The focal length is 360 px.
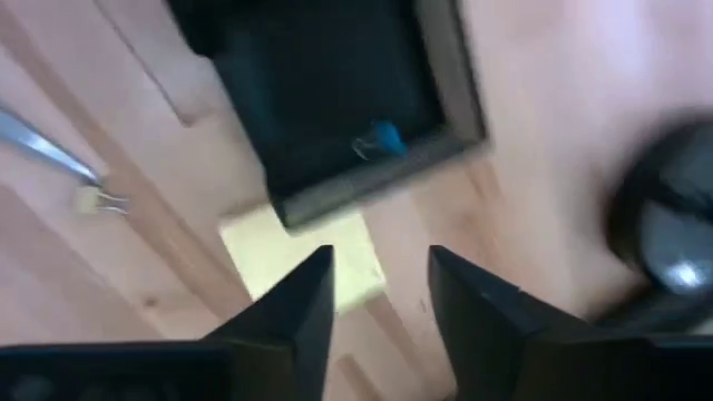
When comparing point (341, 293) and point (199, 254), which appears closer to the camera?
point (199, 254)

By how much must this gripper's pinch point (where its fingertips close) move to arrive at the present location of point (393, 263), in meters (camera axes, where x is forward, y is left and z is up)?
(0.125, -0.014, -0.021)

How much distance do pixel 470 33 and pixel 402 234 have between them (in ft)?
0.39

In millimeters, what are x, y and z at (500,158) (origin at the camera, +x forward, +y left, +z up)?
(225, -89, 26)

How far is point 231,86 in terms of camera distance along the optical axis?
7.04 inches

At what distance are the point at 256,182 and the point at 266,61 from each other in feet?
0.20

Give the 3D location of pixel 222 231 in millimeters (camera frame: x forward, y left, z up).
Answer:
(202, 74, -16)

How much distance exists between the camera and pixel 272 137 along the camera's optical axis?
19.1cm

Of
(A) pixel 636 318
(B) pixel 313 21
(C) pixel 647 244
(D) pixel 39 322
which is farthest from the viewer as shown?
(A) pixel 636 318

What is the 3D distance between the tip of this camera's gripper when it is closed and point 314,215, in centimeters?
9.9

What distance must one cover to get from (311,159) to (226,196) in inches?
1.95

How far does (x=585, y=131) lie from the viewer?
0.23 metres

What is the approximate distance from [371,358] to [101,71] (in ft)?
0.76

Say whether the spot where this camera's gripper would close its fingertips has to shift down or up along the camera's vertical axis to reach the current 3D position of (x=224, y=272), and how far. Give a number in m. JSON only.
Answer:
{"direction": "down", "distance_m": 0.022}

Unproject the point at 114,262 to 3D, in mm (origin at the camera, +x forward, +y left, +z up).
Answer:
(196, 131, -33)

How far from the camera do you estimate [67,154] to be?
0.572 feet

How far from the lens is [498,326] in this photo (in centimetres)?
6.8

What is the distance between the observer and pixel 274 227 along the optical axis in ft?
0.68

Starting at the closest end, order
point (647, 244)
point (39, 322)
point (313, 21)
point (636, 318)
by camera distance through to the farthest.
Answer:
point (313, 21), point (39, 322), point (647, 244), point (636, 318)

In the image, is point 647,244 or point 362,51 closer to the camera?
point 362,51

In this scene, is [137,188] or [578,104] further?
[578,104]

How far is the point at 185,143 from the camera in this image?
0.18 meters

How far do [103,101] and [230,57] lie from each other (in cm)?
6.3

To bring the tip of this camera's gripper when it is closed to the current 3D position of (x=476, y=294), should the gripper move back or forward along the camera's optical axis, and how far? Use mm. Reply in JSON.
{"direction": "back", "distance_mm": 33}

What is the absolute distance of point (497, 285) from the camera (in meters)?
0.08

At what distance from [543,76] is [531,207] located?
83 millimetres

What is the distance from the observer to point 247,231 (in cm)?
20.5
